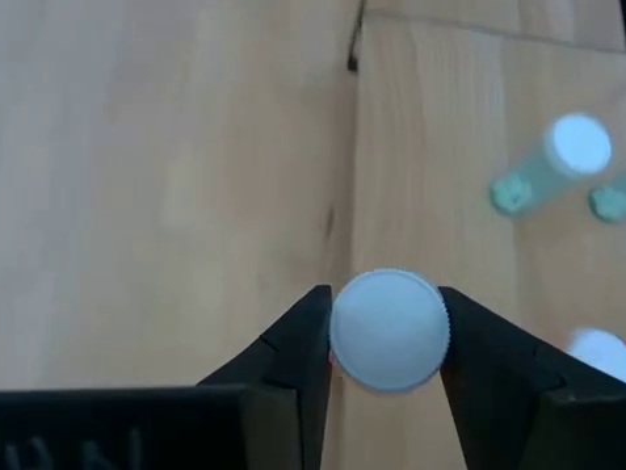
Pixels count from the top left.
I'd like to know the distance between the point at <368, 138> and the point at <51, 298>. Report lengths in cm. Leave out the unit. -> 19.0
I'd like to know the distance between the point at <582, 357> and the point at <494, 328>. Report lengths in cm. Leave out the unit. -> 9.1
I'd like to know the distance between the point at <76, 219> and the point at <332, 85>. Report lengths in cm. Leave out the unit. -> 17.8
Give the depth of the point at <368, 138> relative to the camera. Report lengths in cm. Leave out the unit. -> 23.1
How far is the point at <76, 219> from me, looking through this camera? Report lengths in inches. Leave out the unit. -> 9.8
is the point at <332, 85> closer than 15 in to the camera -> Yes.
